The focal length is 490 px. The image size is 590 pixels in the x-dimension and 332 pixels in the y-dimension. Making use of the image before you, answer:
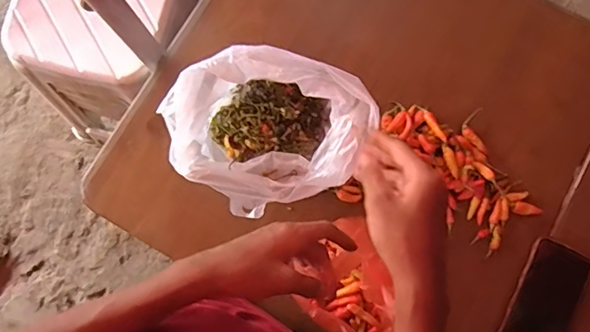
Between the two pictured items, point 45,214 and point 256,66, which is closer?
point 256,66

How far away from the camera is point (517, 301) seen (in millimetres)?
664

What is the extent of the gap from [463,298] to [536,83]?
31.7cm

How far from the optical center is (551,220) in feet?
2.211

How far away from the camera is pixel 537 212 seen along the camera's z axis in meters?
0.670

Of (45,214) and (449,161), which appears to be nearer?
(449,161)

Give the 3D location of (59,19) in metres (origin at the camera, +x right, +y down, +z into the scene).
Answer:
(-0.420, -0.262, 0.877)

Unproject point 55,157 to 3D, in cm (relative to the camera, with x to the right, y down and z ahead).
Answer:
(-72.6, -2.6, 149.1)

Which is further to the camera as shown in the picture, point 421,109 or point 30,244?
point 30,244

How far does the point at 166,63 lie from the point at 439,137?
42.4 centimetres

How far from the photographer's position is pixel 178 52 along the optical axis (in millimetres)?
762

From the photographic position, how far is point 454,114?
0.707 metres

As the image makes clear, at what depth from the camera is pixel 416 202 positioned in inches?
15.34

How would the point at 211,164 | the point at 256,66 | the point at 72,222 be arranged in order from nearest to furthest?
the point at 256,66 < the point at 211,164 < the point at 72,222

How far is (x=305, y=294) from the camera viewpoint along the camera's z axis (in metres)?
0.433

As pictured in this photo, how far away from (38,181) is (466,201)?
1.292 metres

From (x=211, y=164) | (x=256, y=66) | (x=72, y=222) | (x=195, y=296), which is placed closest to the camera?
(x=195, y=296)

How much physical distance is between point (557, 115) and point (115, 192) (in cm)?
63.9

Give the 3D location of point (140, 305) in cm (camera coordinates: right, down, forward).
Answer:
(-12.1, 10.9, 38.5)

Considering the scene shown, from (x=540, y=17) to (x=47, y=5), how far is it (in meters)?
0.808

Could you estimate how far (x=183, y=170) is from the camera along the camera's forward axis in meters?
0.623

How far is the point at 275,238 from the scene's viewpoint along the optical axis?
430mm

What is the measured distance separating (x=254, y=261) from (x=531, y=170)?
471mm
